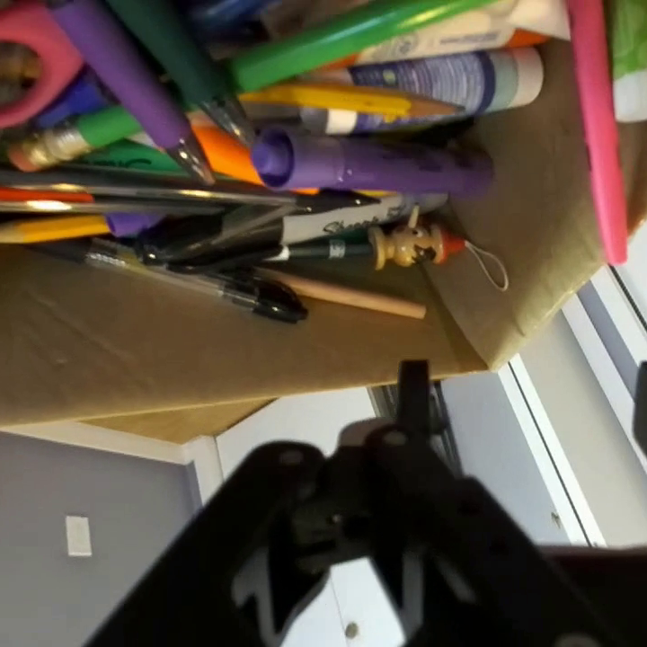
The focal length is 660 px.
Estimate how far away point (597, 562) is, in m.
0.093
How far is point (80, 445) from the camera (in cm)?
247.8
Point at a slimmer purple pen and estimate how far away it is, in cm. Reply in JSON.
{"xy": [119, 77], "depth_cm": 15.8}
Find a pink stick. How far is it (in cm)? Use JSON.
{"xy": [599, 136], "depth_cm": 18.8}
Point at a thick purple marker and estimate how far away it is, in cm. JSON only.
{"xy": [376, 163], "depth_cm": 22.3}
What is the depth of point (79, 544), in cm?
227.0
